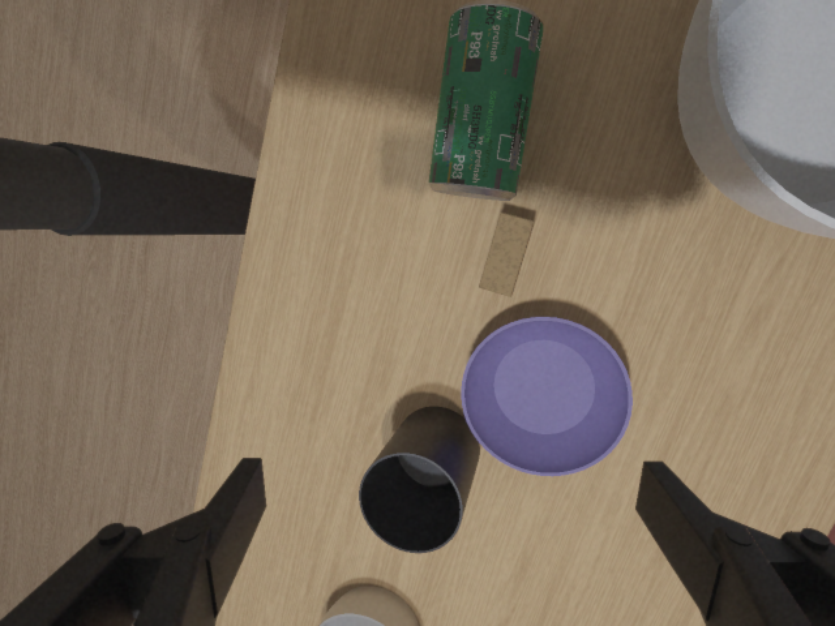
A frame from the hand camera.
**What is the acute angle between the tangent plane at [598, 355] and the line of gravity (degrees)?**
40

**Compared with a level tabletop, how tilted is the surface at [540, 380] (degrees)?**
0

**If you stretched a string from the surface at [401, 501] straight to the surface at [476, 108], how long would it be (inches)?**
12.2

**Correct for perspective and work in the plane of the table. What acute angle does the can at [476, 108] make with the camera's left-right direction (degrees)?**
82

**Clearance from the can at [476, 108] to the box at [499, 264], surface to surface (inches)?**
0.4

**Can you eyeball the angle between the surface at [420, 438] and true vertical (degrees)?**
0

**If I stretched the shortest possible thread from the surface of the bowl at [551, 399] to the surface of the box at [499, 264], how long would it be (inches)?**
0.8

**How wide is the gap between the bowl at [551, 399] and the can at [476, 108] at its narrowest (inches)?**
3.5

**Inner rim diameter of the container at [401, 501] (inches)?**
2.9

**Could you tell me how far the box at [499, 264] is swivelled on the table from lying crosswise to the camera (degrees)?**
75

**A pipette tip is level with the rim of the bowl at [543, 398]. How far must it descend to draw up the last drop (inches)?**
1.1

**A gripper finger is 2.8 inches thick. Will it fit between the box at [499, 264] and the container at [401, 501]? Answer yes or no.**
Yes

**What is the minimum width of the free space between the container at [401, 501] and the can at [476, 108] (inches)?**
7.2

